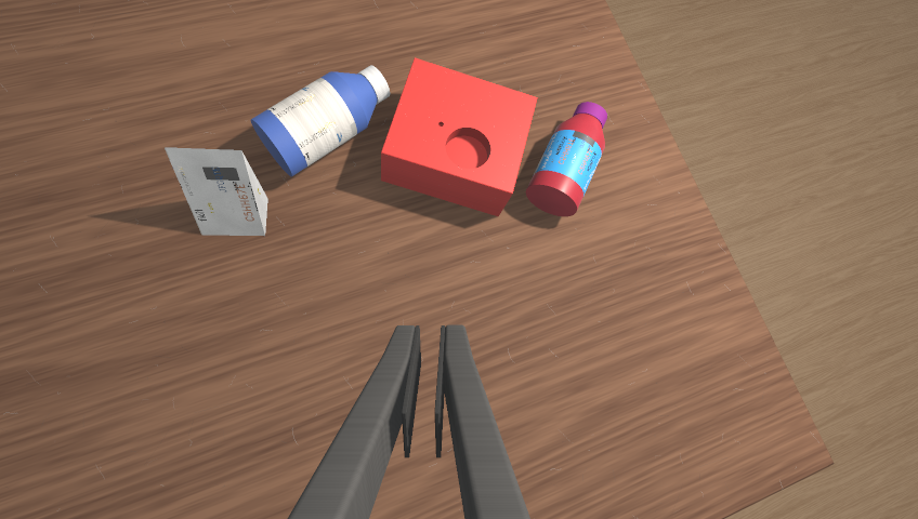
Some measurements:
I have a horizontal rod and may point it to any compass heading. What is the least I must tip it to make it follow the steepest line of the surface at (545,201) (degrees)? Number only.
90
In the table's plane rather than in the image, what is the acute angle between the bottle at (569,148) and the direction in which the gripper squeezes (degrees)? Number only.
64
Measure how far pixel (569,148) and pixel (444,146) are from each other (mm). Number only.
110
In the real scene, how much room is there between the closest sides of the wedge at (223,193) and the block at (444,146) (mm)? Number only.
97
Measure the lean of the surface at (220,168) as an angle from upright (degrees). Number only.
21
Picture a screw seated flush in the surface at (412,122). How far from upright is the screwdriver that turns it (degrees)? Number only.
0
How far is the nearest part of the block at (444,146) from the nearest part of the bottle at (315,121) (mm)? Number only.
14
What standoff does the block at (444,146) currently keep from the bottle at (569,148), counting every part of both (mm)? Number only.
15
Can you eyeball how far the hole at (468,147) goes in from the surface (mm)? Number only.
14
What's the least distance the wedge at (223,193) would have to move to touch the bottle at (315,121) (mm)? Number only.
26
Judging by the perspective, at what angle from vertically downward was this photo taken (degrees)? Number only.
18
